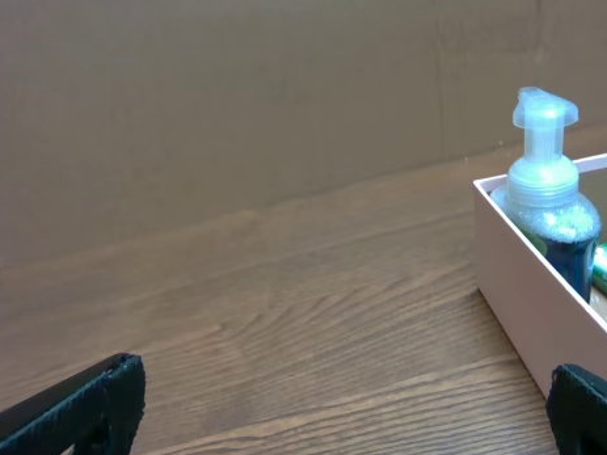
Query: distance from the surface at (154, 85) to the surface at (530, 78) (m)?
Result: 0.500 m
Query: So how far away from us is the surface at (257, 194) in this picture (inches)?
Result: 24.2 in
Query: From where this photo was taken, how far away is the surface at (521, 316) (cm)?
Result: 26.7 cm
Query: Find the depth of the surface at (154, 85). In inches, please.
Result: 21.2 in
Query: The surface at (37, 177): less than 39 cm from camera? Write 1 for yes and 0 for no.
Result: 0
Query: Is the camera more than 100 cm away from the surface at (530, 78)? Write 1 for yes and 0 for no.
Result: 0
